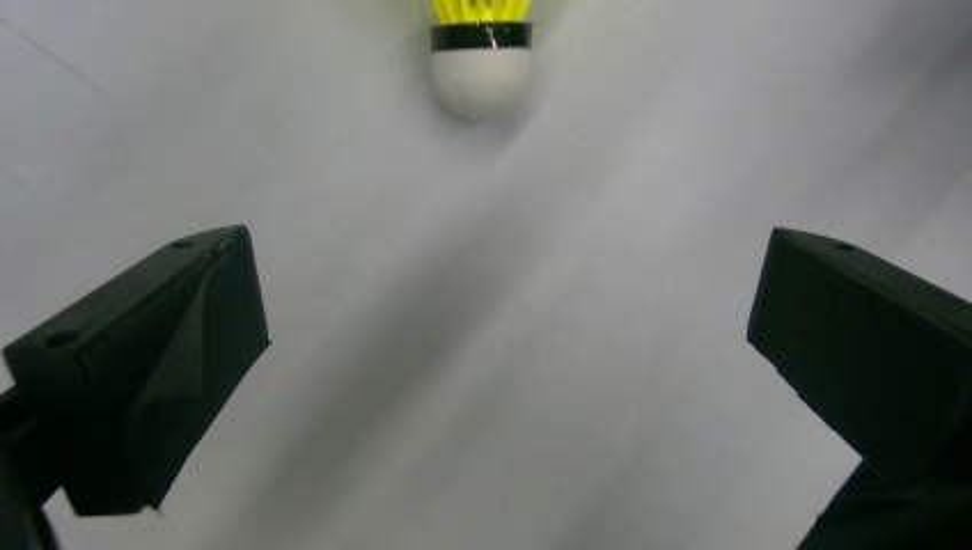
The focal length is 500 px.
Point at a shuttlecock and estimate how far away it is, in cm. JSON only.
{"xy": [480, 33], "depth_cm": 11.9}
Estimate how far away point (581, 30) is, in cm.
15.2
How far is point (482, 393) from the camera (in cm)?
15.8
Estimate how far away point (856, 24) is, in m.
0.17
